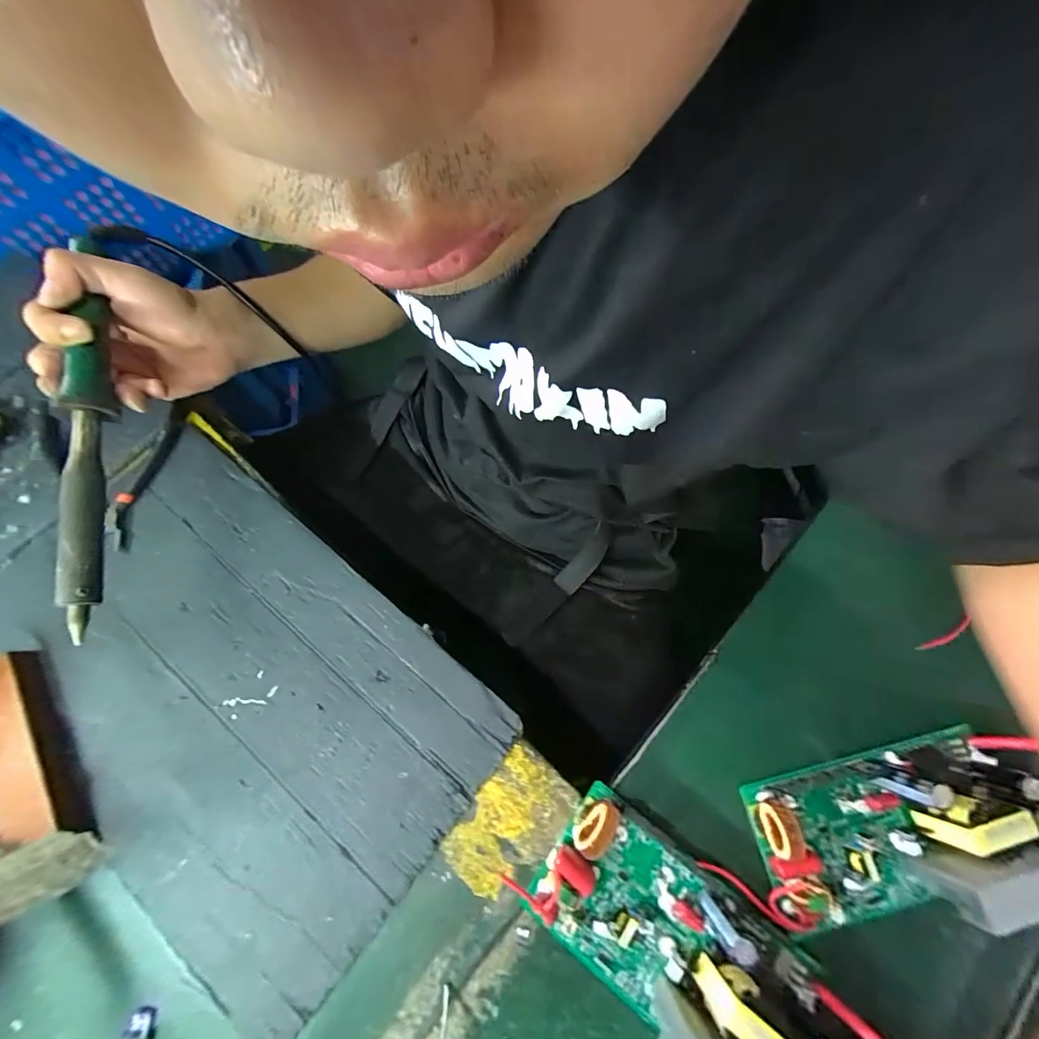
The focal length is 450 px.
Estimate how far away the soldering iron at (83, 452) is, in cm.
28.1
